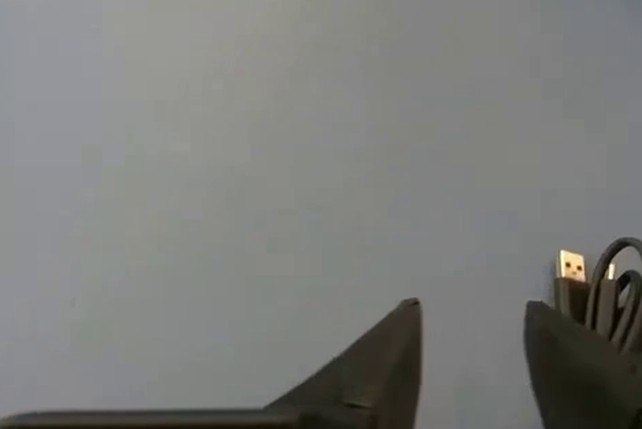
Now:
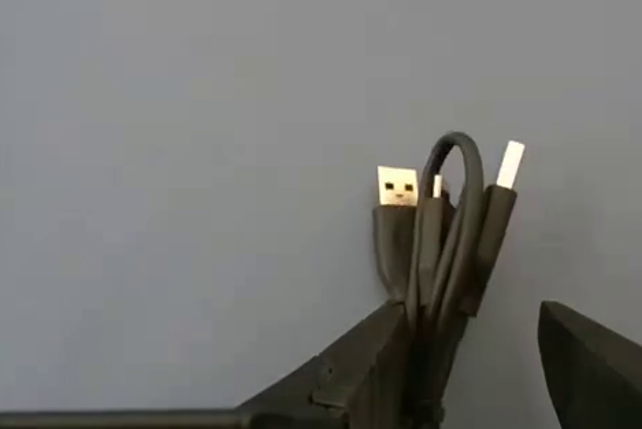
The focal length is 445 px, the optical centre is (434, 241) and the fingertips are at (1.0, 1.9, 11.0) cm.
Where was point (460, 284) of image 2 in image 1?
[634, 347]
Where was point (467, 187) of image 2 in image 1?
out of view
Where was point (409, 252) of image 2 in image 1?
[584, 316]
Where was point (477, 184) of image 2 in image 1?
out of view
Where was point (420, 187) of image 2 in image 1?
[595, 270]
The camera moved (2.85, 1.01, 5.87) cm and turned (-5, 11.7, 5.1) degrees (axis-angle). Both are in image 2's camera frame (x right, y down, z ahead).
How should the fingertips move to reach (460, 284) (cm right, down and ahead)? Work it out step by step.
In image 1: (634, 347)
Lens distortion: small
Without the rotation = (634, 347) rotated by (5, -11.7, -5.1) degrees = (537, 288)
Parallax in x = 537 − 460 = 77 px
Pixels from centre = 537 − 434 = 103 px
Depth = (focal length × move right − pixels from centre × move ahead) ÷ parallax = (445 × 2.85 − 103 × 5.87) ÷ 77 = (1268.25 − 604.61) ÷ 77 = 663.64 ÷ 77 = 8.6 cm
Right of the camera = (x − centre x) × depth ÷ focal length = (460 − 434) × 8.6 ÷ 445 = 0.5 cm
Down from the camera = (y − centre y) × depth ÷ focal length = (284 − 241) × 8.6 ÷ 445 = 0.8 cm
Offset = (right, down, depth) − fingertips = (0.5, 0.8, 8.6) − (1.0, 1.9, 11.0) = (-0.5, -1.1, -2.4) cm
Would closing now pinch that exact spot? maybe
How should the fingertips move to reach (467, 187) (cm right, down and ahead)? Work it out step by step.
In image 1: out of view, so can't triangulate
Estimated depth ≈ 9.8 cm
Right of the camera = (x − centre x) × depth ÷ focal length = (467 − 434) × 9.8 ÷ 445 = 0.7 cm
Down from the camera = (y − centre y) × depth ÷ focal length = (187 − 241) × 9.8 ÷ 445 = -1.2 cm
Offset = (right, down, depth) − fingertips = (0.7, -1.2, 9.8) − (1.0, 1.9, 11.0) = (-0.3, -3.1, -1.2) cm
Would closing now pinch that exact spot? no
